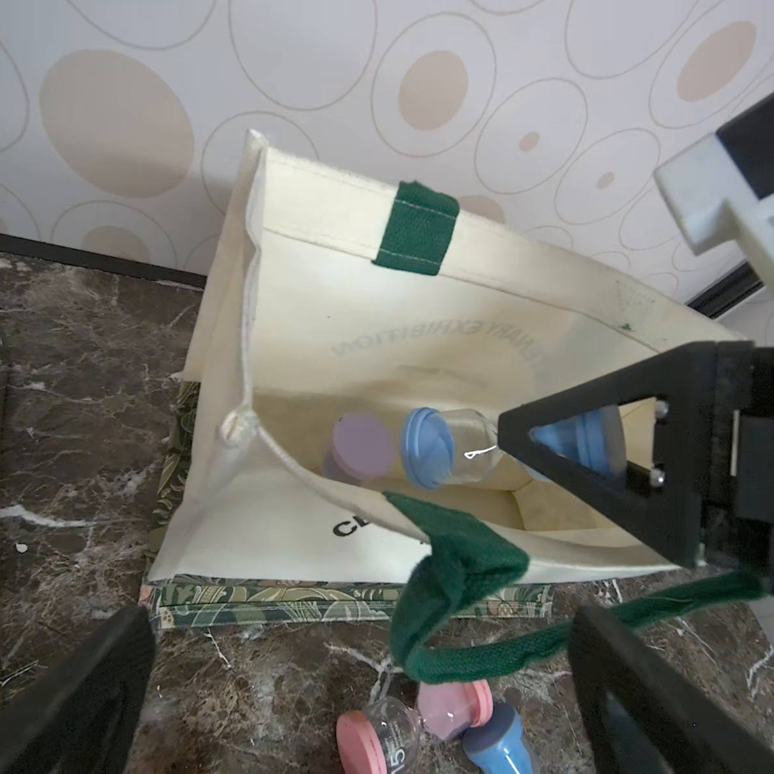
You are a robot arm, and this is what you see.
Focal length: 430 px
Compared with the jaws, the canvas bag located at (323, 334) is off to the left.
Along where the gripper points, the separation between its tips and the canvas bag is seventeen centimetres.
